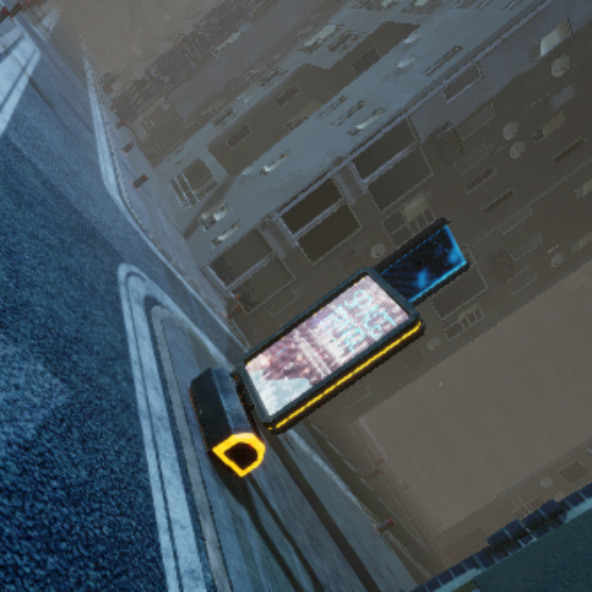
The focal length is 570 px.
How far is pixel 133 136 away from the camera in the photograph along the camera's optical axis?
3344 centimetres

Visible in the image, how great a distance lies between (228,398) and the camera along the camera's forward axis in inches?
324

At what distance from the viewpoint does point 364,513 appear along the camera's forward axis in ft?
54.7

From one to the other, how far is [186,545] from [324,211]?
16527mm

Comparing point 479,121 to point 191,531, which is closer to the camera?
point 191,531

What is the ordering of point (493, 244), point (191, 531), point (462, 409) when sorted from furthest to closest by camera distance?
point (462, 409), point (493, 244), point (191, 531)

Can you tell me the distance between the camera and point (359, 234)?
21.4m

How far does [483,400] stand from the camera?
51.4 m

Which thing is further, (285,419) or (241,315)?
(241,315)

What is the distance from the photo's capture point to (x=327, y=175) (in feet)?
64.8

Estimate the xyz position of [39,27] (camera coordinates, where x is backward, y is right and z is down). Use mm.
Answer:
(-27925, -12649, -13003)

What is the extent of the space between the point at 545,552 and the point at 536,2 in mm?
19012

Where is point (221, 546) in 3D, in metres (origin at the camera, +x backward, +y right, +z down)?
(-5.91, -0.82, 2.78)

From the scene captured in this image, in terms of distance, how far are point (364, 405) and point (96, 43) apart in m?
66.9

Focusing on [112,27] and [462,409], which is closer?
[462,409]

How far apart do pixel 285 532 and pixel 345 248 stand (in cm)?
1618

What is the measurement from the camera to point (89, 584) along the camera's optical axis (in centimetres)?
361

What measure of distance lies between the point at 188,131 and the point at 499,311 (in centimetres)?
1876

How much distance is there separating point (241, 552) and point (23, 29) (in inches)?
885

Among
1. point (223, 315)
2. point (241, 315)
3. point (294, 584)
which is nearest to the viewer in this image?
point (294, 584)

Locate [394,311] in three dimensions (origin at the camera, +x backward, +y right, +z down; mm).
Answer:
(-12603, 2043, 414)

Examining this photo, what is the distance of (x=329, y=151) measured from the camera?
2059 centimetres

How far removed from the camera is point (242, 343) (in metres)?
18.0
